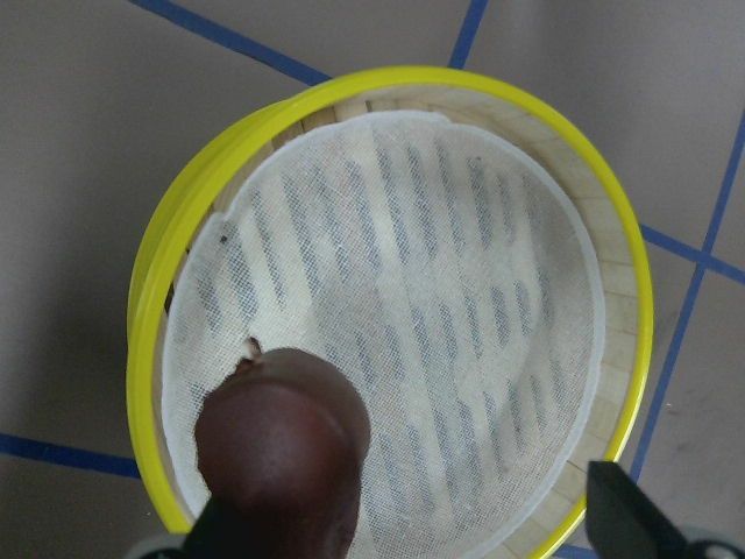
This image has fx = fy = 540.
**Do I correct left or right to get aligned with the dark reddish-brown bun?**
left

**Identify whether the top tray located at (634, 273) is left or right of the gripper in the image.**
right

**In the wrist image, what vertical offset does the dark reddish-brown bun have from the end effector's pointing axis in centimetres?**
up by 2.9 cm

**How far ahead of your fingertips is the top tray, counting only the way the gripper faces in centimetres?**
8.8 cm

**To aim the TCP right at the top tray, is that up or down in the image?**
up

